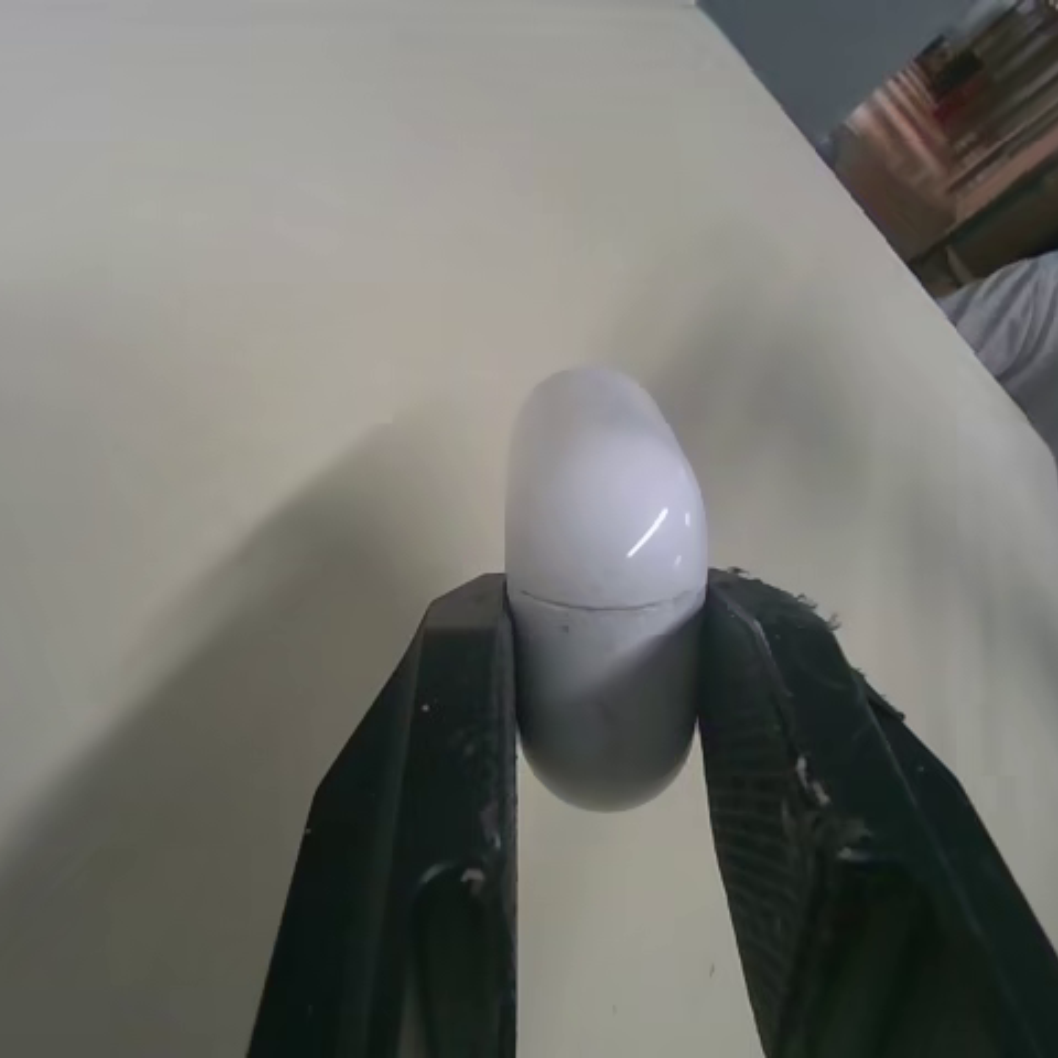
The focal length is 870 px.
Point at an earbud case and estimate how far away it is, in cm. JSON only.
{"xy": [596, 530], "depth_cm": 7.8}
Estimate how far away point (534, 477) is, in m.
0.082
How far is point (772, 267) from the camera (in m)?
0.392
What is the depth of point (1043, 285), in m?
0.956
